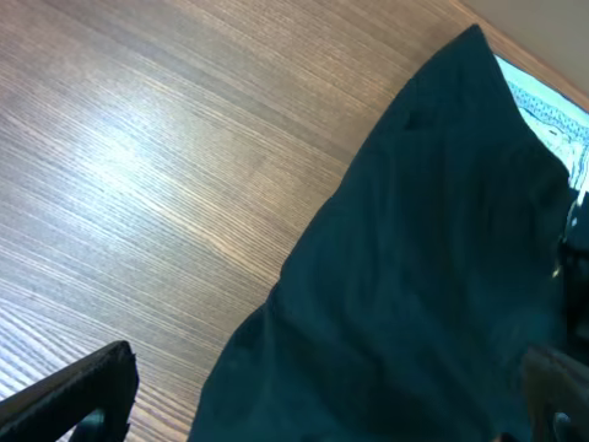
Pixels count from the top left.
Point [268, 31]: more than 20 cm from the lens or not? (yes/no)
Yes
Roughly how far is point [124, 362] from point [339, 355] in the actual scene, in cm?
25.8
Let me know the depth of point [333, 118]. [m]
0.400
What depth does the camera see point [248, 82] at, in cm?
39.2
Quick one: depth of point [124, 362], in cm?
9.6
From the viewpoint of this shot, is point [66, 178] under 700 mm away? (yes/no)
Yes
